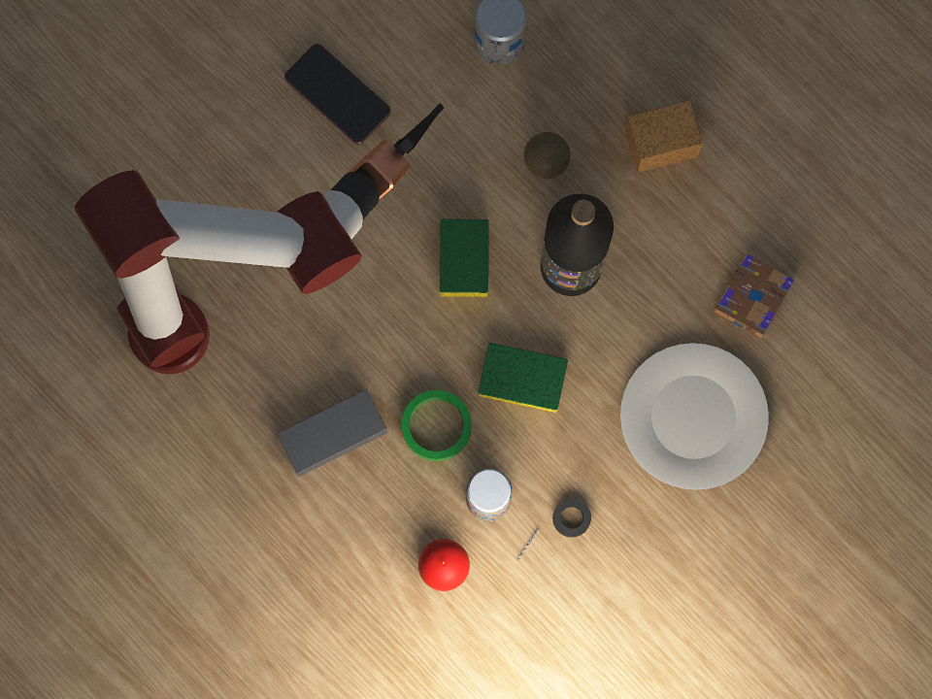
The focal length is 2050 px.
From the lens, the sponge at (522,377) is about 9.4 feet away.
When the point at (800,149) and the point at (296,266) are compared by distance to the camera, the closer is the point at (296,266).
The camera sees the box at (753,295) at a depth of 9.5 feet.
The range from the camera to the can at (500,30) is 9.4 feet.
